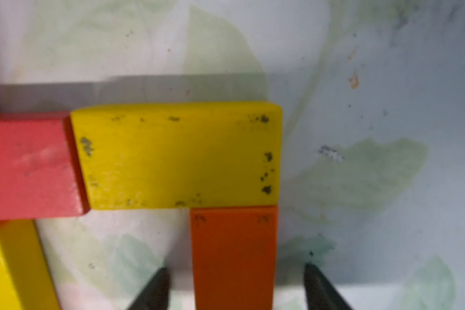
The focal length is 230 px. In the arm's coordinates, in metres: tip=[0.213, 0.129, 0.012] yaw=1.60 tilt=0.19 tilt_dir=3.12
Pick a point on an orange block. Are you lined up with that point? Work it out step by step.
Orange block: at (233, 286)
Going straight down, the gripper lands at: (239, 273)
Gap right in the picture ≈ -0.004 m
Gap up in the picture ≈ 0.007 m (as if seen from straight overhead; perspective puts the point's pixel below the landing spot)
Picture right, in the arm's axes = (cos(yaw), sin(yaw)) = (cos(1.60), sin(1.60)) = (-0.029, 1.000)
Picture up, in the arm's axes = (-sin(yaw), cos(yaw)) = (-1.000, -0.029)
Move = gap right * picture right + gap up * picture up = -0.004 * (-0.029, 1.000) + 0.007 * (-1.000, -0.029) = (-0.007, -0.004) m
Goal = tip + move = (0.213, 0.129) + (-0.007, -0.004) = (0.206, 0.125) m
Distance to move = sqrt((-0.007)^2 + (-0.004)^2) = 0.008 m
Lined up (within 0.02 m)? 0.008 < 0.02, so yes
